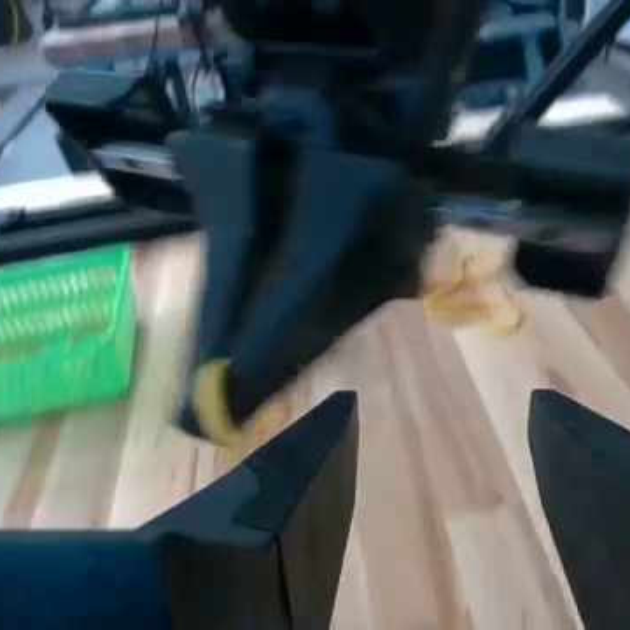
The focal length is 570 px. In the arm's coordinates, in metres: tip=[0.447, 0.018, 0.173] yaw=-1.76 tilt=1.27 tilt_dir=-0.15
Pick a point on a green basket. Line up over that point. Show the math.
Green basket: at (55, 357)
Where the gripper would land: below the picture
Error right in the picture ≈ -0.234 m
Error up in the picture ≈ 0.178 m
Picture right, in the arm's axes = (cos(yaw), sin(yaw)) = (cos(-1.76), sin(-1.76)) = (-0.188, -0.982)
Picture up, in the arm's axes = (-sin(yaw), cos(yaw)) = (0.982, -0.188)
Move = error right * picture right + error up * picture up = -0.234 * (-0.188, -0.982) + 0.178 * (0.982, -0.188) = (0.219, 0.196) m
New position = tip + move = (0.447, 0.018) + (0.219, 0.196) = (0.666, 0.214) m
Length of the move = sqrt(0.219^2 + 0.196^2) = 0.294 m
Lined up already (within 0.02 m)? 0.294 >= 0.02, so no
